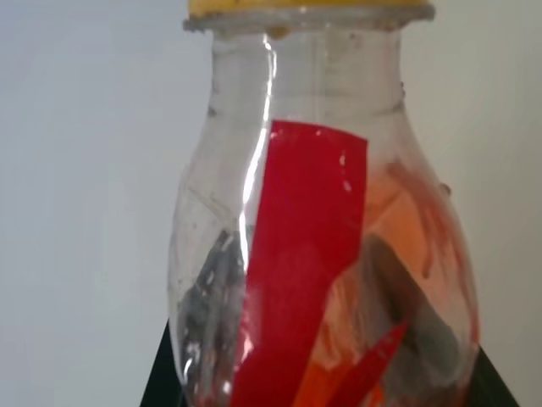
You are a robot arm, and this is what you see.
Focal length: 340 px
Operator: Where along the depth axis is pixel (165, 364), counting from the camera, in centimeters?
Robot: 7.6 centimeters
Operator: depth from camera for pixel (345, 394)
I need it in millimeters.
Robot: 65 millimeters
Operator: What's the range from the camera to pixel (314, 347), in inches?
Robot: 3.1 inches
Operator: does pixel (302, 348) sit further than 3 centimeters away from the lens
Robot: yes
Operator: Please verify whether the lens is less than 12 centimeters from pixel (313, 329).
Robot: yes
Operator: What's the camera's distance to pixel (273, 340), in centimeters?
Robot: 8.1 centimeters
